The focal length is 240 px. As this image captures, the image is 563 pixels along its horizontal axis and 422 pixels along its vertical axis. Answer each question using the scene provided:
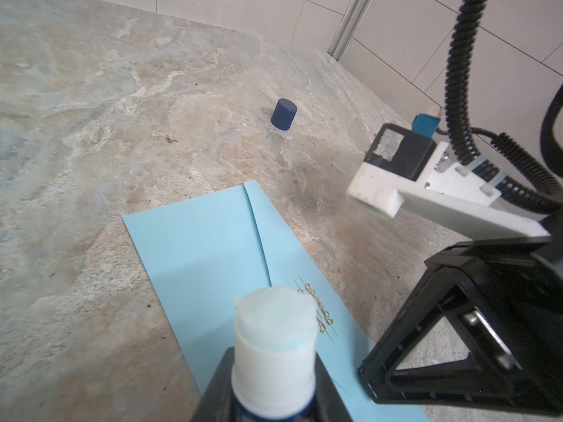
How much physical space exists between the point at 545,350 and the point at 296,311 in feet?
0.403

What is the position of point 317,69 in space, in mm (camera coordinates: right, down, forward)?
(73, -274, 513)

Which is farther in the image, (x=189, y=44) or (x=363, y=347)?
(x=189, y=44)

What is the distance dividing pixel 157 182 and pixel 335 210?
166 mm

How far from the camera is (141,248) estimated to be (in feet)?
0.457

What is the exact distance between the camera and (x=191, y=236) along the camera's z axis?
159 millimetres

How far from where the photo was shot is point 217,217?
0.178 meters

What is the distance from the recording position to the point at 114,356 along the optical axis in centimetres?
10.4

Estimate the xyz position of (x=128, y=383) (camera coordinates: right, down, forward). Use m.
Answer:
(-0.070, 0.074, 0.100)

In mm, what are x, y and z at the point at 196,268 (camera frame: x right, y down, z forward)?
(-55, 35, 146)

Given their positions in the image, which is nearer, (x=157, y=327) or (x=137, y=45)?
(x=157, y=327)

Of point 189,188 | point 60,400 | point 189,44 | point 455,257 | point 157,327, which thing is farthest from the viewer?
point 189,44

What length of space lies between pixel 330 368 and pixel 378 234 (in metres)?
0.143

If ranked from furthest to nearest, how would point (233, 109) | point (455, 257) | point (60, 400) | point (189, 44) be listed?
point (189, 44)
point (233, 109)
point (455, 257)
point (60, 400)

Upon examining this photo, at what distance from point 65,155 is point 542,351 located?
0.285 metres

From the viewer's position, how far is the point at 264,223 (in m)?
0.194

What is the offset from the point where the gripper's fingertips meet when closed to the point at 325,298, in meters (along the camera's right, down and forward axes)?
(0.039, 0.005, 0.083)

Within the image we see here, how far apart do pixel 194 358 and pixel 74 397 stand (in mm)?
50

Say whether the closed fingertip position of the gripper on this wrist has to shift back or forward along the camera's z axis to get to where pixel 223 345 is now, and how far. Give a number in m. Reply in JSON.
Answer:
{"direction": "forward", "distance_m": 0.035}

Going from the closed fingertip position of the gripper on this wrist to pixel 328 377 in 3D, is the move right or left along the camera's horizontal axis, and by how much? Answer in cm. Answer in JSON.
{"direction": "right", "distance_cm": 2.2}

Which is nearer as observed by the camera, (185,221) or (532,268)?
(532,268)

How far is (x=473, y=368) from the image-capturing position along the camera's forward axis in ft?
0.436

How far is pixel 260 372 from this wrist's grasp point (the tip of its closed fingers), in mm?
37

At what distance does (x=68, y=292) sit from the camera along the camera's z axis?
11.1cm

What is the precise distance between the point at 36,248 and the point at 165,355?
0.088 meters

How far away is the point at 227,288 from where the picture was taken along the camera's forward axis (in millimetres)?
147

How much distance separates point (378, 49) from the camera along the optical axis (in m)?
0.618
